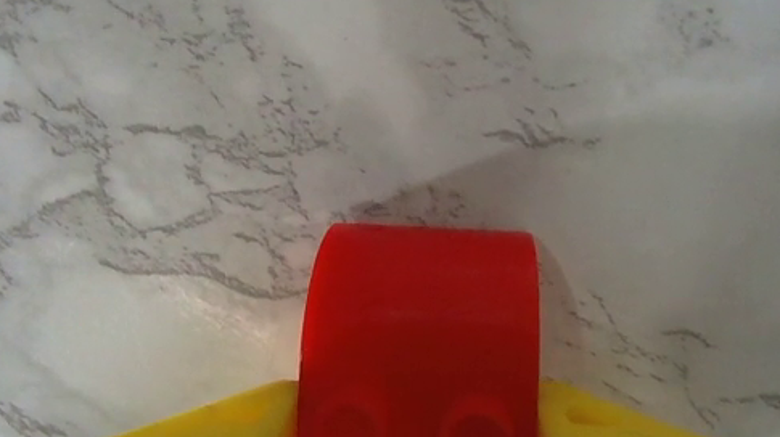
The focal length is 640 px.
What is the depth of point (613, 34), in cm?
9.8
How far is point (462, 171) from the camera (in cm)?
10.1
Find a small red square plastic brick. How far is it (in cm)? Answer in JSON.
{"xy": [418, 370], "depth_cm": 8.2}
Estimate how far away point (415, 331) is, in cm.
8.3
